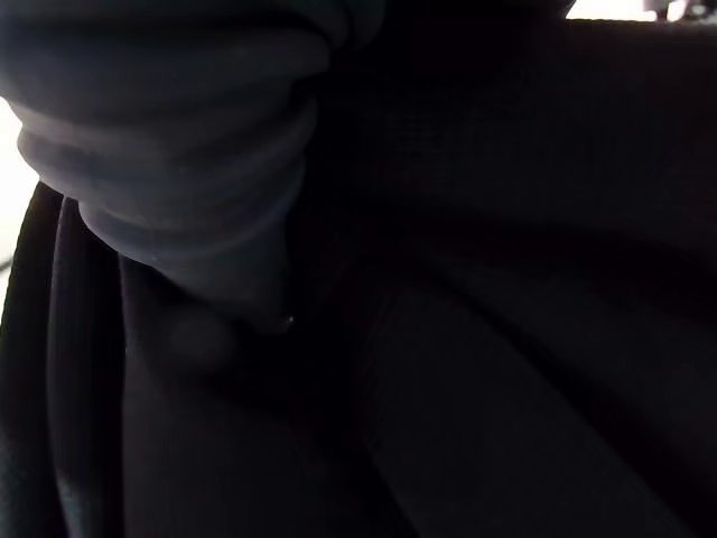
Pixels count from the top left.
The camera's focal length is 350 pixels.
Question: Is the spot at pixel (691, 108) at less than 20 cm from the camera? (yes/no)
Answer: yes

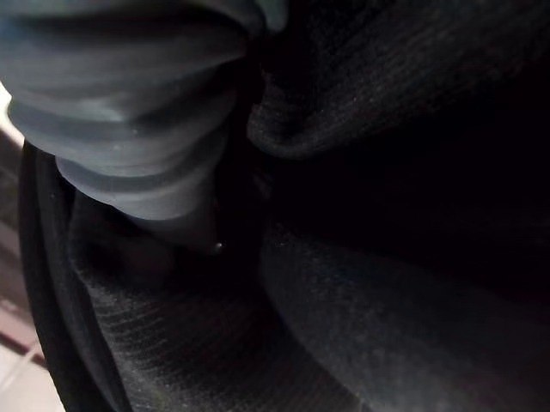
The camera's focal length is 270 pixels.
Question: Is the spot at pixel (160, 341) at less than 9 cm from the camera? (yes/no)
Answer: yes

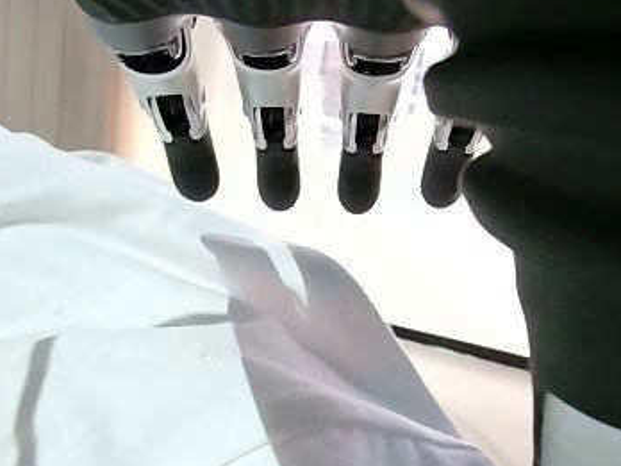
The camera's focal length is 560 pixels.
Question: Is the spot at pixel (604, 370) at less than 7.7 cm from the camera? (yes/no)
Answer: yes

